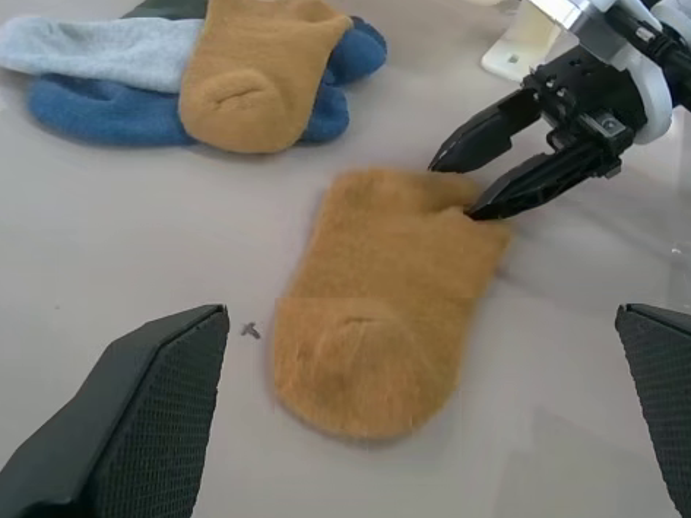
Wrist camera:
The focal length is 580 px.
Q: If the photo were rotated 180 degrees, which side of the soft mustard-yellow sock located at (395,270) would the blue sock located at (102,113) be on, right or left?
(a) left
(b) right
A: b
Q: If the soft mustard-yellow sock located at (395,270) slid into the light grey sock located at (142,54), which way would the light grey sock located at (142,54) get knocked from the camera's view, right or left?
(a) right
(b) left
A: b
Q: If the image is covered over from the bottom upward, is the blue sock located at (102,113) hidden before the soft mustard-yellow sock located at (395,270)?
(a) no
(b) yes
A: a
